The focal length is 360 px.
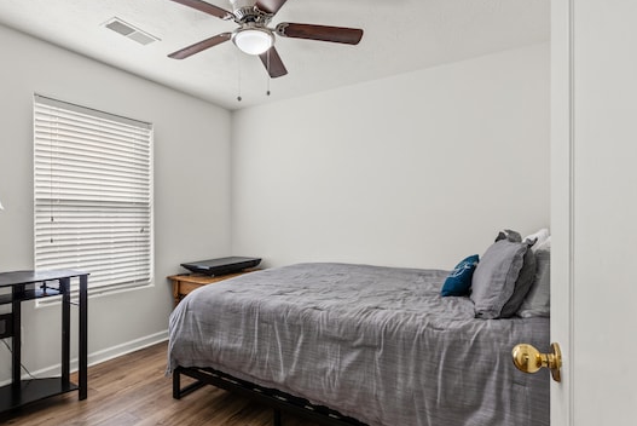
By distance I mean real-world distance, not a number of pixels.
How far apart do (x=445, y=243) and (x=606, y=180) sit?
114 inches

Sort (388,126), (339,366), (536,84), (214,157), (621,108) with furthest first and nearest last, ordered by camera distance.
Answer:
1. (214,157)
2. (388,126)
3. (536,84)
4. (339,366)
5. (621,108)

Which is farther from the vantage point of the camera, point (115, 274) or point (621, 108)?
point (115, 274)

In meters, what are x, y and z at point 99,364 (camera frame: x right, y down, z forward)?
(-1.87, 1.29, 2.97)

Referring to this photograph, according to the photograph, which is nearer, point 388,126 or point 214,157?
point 388,126

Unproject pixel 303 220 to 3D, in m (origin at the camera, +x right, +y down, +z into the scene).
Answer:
(-0.17, 0.09, 4.04)

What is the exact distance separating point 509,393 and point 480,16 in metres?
2.35

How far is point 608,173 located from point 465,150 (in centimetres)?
293

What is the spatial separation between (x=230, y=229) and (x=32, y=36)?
2.62m

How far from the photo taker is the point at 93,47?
281 cm

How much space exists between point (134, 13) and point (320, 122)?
2.03 metres

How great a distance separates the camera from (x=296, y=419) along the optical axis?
221 cm

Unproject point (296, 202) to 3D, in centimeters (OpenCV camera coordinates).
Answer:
(-25, -11, 408)

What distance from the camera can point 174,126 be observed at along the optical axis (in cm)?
376

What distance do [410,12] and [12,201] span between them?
3067 mm

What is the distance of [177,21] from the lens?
8.16ft

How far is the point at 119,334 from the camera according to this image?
10.5 feet

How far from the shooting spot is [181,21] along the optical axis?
249cm

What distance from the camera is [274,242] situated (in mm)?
4213

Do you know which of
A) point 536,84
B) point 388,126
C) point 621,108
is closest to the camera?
point 621,108

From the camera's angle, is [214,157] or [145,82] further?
[214,157]

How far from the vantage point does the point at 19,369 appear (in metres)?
2.41

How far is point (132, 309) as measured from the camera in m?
3.33
